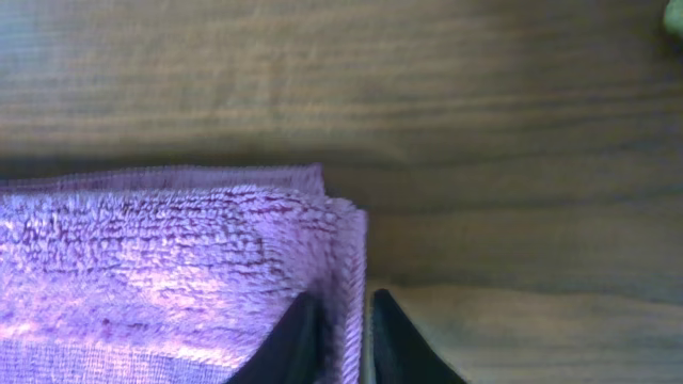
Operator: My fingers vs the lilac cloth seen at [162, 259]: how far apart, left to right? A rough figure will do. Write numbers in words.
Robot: left six centimetres
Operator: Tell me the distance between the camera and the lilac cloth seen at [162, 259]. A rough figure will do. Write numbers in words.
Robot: twelve centimetres
